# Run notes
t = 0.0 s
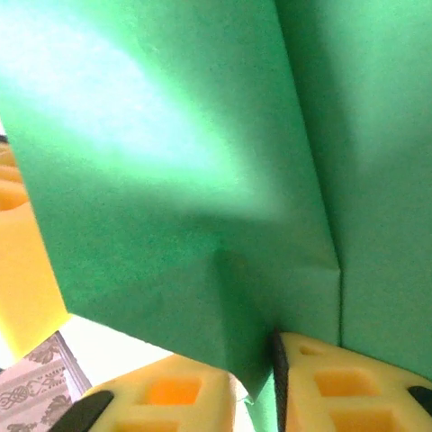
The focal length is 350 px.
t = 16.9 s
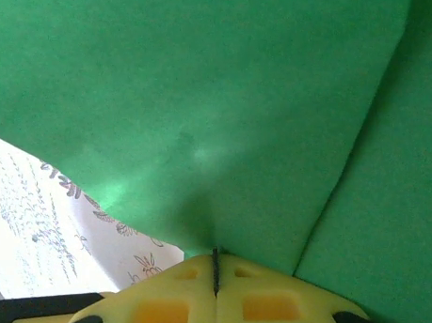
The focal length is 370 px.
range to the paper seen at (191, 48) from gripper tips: 0.059 m
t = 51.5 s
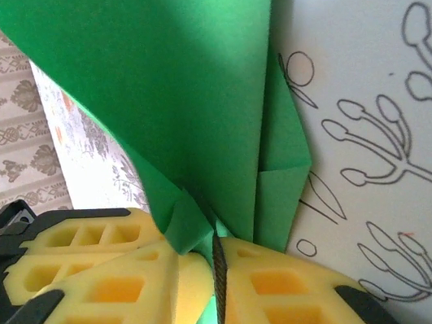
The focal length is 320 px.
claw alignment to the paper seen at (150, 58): left 0.011 m; up 0.056 m
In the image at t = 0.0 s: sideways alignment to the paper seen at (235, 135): left 0.005 m
